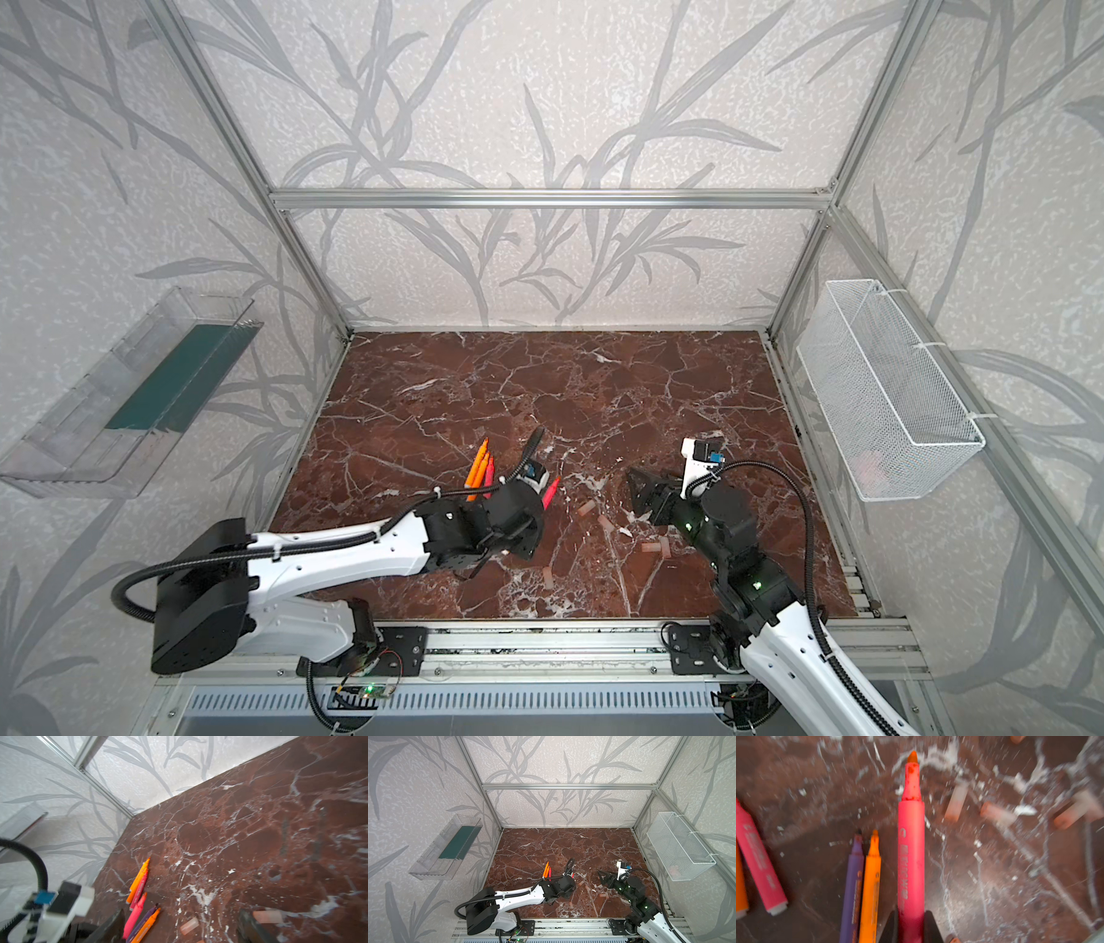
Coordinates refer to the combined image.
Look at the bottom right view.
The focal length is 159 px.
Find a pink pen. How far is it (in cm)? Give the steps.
Pixel: (910, 848)
Endpoints: (897, 861), (924, 861)
Size in pixels = 924 − 897 = 27 px
Actual size ≈ 1.4 cm
Distance from the camera = focal length × actual size / size in pixels = 159 × 1.4 / 27 = 8.2 cm
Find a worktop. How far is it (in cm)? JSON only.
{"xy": [784, 763], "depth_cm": 17.6}
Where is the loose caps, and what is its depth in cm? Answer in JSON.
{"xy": [955, 804], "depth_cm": 17.9}
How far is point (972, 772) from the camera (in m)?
0.196
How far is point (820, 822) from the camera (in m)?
0.171
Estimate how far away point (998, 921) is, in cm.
17.3
